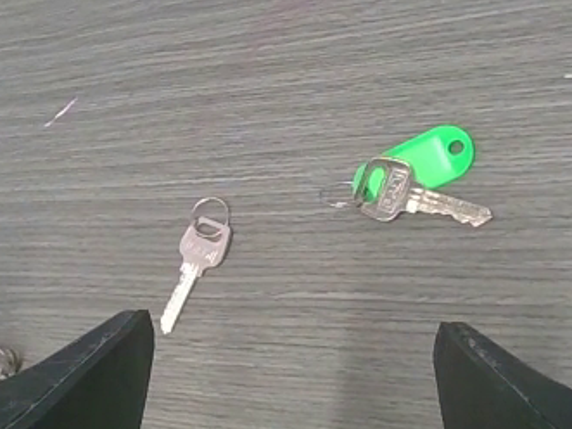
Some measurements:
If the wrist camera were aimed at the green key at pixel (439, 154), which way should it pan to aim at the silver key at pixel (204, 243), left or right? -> left
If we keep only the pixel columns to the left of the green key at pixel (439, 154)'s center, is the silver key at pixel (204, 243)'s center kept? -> yes
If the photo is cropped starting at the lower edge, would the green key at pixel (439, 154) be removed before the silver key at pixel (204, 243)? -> no
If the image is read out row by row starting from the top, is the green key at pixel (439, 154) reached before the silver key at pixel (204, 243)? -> yes
